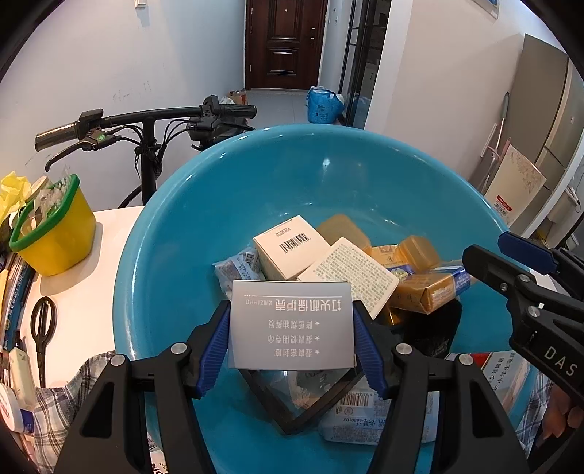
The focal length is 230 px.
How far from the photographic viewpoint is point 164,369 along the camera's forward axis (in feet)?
0.20

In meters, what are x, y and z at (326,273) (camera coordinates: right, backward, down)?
(0.024, -0.157, 0.019)

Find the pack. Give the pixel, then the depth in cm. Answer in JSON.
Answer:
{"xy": [427, 291], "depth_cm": 13.5}

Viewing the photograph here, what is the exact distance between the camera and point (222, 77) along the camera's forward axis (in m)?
1.75

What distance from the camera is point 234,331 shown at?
10.2cm

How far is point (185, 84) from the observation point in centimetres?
104.8

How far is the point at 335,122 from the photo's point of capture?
7.396ft

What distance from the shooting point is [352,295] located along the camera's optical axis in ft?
0.48

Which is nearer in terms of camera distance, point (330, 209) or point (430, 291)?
point (430, 291)

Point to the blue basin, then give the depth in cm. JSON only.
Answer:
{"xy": [175, 255], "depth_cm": 13.9}

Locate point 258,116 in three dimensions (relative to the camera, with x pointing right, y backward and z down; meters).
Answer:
(-0.381, -2.245, -1.497)

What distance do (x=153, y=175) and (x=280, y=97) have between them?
3.12m

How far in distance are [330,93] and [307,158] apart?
237.9cm

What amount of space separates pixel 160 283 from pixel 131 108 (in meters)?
0.96

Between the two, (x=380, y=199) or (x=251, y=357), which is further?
(x=380, y=199)

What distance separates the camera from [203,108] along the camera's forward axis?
0.37 meters

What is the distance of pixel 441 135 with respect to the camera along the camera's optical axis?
1134mm

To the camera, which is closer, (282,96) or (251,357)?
(251,357)

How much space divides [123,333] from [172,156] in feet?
4.35
